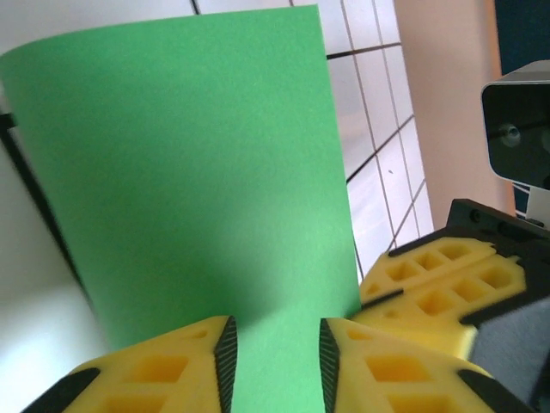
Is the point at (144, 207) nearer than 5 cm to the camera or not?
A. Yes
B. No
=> B
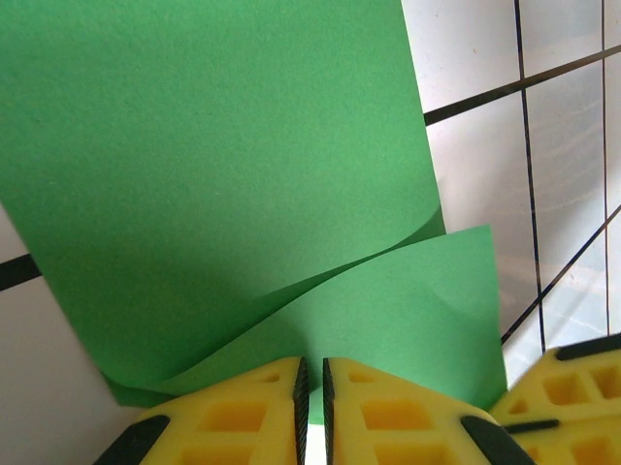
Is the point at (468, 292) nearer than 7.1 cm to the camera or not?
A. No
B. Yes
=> A
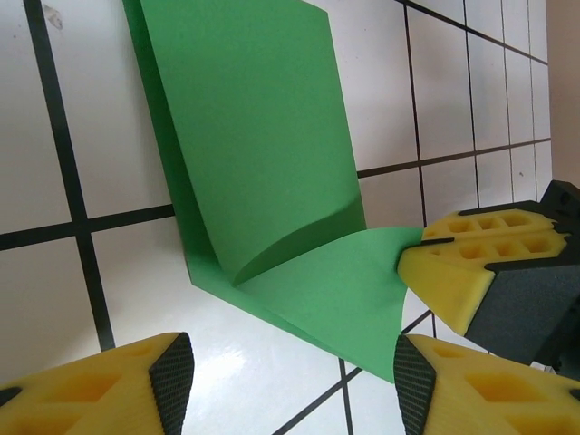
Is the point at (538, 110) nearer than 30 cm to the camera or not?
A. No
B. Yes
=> A
